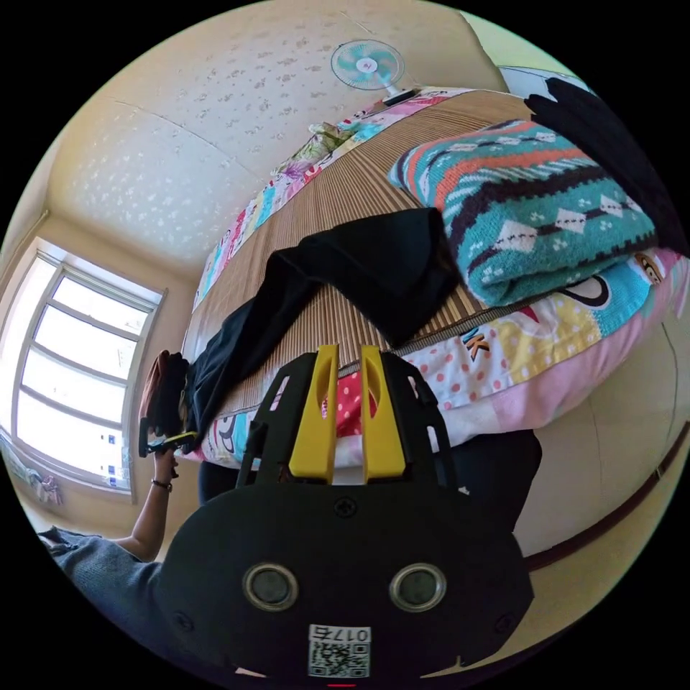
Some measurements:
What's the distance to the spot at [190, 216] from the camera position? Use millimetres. Around 1137 millimetres
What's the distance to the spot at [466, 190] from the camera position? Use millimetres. Around 139 millimetres
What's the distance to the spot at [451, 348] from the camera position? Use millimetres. Around 192 millimetres
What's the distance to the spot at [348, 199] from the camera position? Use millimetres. Around 412 millimetres
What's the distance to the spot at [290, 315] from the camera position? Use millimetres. Around 368 millimetres
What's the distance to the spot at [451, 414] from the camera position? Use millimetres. Around 180 millimetres
